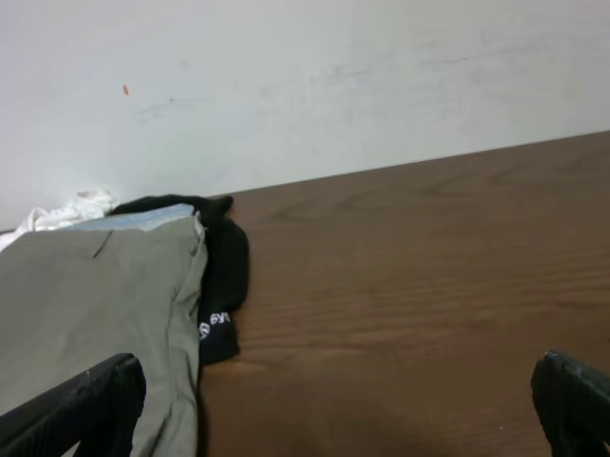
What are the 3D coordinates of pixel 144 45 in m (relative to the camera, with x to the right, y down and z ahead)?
(-0.197, -0.227, 0.526)

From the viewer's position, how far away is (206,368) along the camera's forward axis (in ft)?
1.084

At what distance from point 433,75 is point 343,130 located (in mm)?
147

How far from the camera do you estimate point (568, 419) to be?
77mm

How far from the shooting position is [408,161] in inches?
24.63

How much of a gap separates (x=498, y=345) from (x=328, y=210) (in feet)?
0.931

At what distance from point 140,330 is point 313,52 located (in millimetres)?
395

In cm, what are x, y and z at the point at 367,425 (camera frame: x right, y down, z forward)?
(4.1, 12.7, 26.2)

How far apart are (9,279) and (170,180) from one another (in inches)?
9.32

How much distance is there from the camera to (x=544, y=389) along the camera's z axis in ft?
0.284

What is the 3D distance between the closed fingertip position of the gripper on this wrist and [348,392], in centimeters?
20.9

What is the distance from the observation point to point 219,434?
0.911 feet

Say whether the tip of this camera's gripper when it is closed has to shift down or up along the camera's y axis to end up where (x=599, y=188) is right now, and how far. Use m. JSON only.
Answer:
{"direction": "up", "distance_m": 0.082}

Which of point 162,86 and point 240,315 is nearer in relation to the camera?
point 240,315

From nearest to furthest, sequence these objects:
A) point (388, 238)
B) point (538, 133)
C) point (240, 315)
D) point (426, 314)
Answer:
point (426, 314), point (240, 315), point (388, 238), point (538, 133)

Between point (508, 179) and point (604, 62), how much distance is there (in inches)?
10.02

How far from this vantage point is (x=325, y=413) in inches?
10.86

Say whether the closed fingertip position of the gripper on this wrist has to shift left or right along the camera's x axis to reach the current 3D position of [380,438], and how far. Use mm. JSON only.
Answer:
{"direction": "right", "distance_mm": 40}

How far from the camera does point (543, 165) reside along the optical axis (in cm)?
53.9

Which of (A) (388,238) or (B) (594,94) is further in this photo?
(B) (594,94)

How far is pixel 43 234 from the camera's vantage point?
1.676 ft

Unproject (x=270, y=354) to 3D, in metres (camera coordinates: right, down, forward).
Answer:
(-0.027, 0.101, 0.331)

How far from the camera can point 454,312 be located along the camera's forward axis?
33.5 cm

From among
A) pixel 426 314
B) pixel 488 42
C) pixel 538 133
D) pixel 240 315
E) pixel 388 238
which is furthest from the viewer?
pixel 538 133

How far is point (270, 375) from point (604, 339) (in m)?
0.249

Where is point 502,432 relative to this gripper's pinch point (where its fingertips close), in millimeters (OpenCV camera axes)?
(113, 91, 146)

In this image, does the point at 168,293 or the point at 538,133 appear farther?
the point at 538,133
